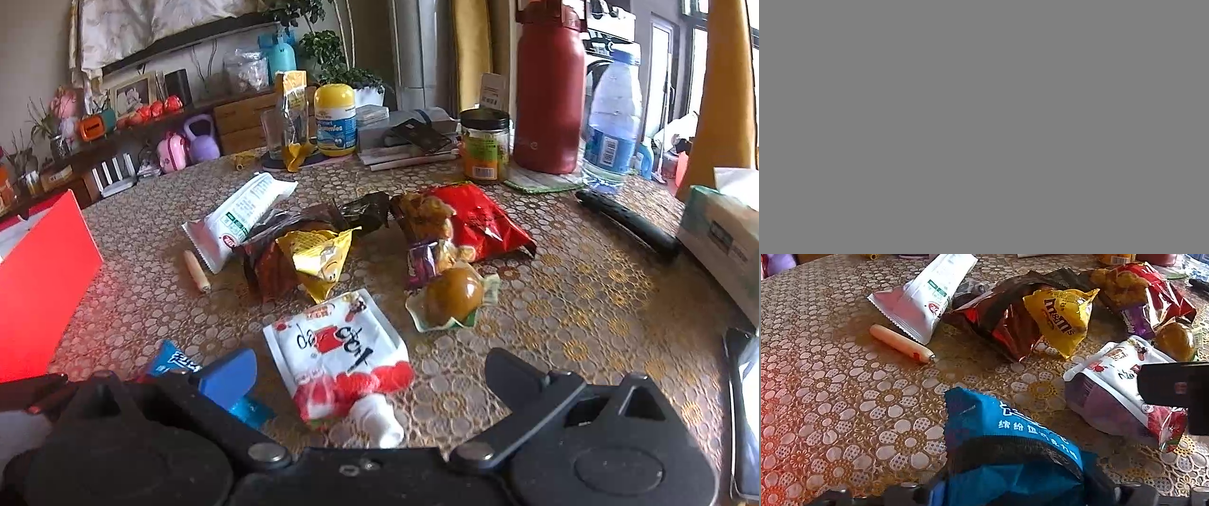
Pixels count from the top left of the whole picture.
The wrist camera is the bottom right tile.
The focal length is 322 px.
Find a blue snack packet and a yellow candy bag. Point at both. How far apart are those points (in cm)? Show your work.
Blue snack packet: at (1011, 450), depth ≈ 12.3 cm
Yellow candy bag: at (1062, 312), depth ≈ 22.5 cm
Gap in the image plane ≈ 8.7 cm
Depth gap = 22.5 - 12.3 = 10.2 cm
Distance = √(gap in the image plane² + depth gap²) = √(8.7² + 10.2²) = 13.4 cm
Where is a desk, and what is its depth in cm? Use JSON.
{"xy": [811, 346], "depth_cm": 25.4}
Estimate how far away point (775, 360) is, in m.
0.235
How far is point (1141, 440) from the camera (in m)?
0.178
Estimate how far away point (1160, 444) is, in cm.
17.0
